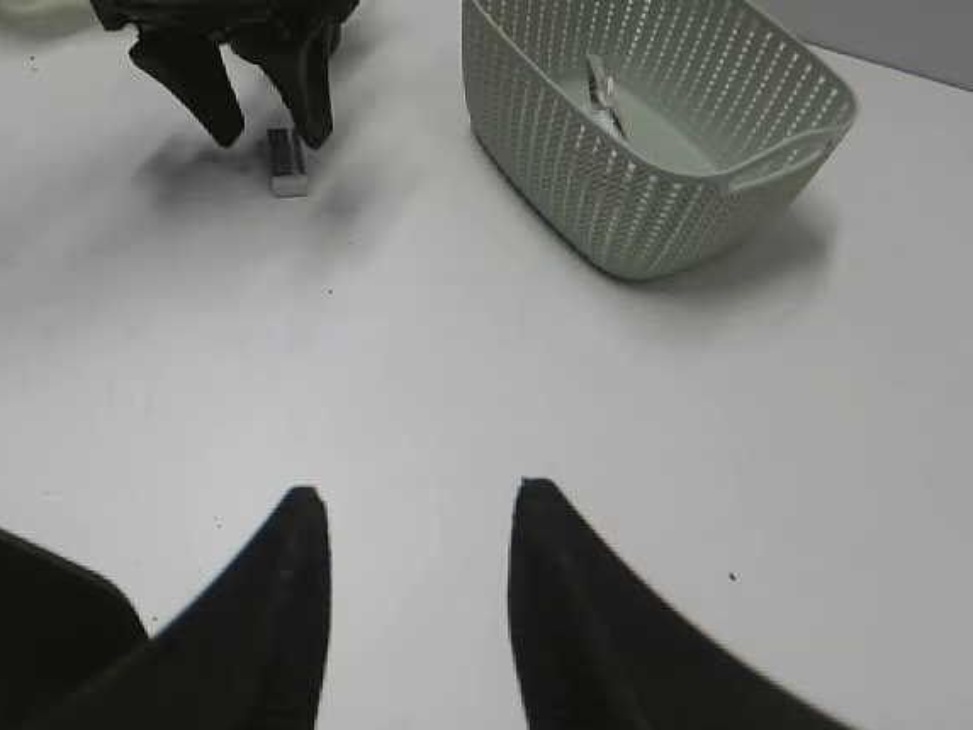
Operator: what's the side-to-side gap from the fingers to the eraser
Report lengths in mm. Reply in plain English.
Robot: About 72mm to the left, I think.
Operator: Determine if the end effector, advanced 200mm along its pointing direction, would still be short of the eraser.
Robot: Yes.
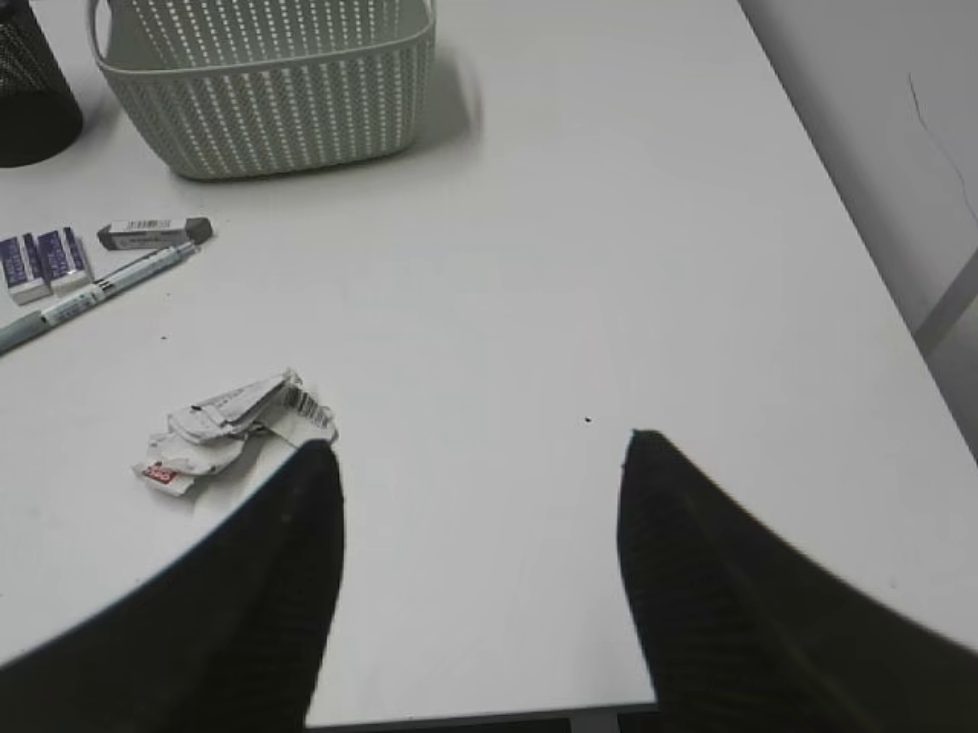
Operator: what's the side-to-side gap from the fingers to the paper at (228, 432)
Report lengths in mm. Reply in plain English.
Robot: About 118mm to the left, I think.
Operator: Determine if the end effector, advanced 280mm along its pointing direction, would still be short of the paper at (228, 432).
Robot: No.
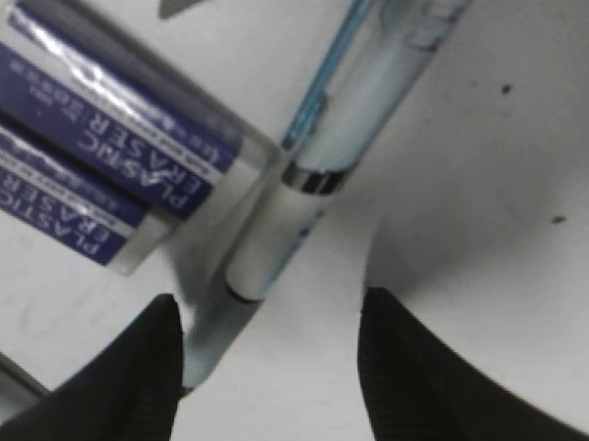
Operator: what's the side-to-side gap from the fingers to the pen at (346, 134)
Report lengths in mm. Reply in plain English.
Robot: About 14mm to the right, I think.
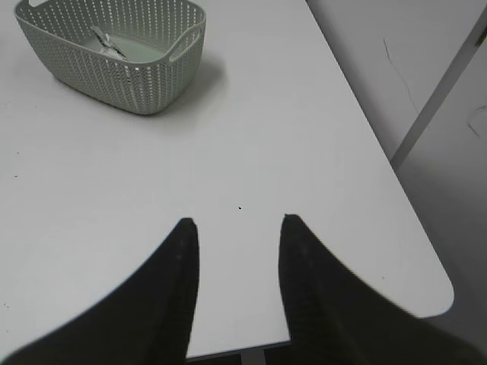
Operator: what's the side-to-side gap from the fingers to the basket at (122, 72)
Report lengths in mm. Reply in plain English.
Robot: About 121mm to the left, I think.
